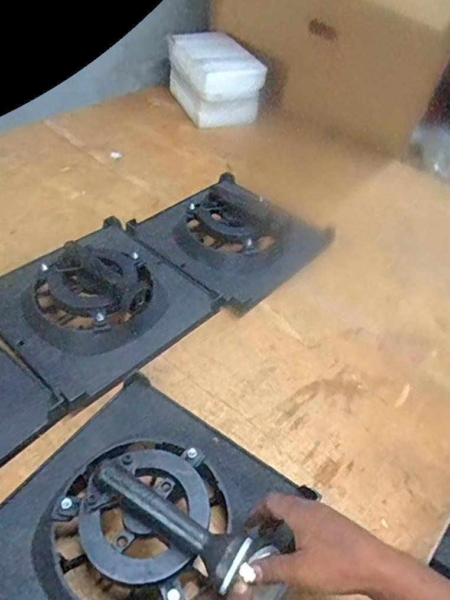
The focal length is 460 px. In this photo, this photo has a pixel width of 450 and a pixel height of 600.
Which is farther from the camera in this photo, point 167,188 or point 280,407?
point 167,188

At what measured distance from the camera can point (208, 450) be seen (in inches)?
23.17

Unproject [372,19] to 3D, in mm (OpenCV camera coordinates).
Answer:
(353, -673, 1103)

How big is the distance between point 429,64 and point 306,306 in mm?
726

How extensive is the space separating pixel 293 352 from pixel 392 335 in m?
0.177

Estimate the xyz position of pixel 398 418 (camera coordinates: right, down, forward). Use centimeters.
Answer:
(25.4, 17.4, 67.3)

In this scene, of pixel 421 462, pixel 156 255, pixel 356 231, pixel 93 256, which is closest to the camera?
pixel 421 462

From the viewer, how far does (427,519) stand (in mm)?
574

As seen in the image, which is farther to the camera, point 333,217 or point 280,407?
point 333,217

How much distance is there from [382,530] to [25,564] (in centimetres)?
40.6

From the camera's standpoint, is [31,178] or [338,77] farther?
[338,77]

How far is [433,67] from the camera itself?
3.601 feet

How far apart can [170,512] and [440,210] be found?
0.880 metres

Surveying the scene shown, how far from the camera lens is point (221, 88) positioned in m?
1.141

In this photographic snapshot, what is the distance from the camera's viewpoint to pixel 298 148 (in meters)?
1.169

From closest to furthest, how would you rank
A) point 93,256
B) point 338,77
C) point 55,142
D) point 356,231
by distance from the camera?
point 93,256
point 356,231
point 55,142
point 338,77

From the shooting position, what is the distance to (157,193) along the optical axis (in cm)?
101.0

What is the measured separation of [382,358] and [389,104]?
0.799m

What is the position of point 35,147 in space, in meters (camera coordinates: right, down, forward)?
(-0.435, -0.348, 1.055)

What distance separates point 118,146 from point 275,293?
0.571m

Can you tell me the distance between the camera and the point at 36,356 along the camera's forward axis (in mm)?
671

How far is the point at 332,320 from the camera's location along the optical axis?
0.786 meters

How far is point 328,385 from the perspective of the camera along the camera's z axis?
70.0 centimetres
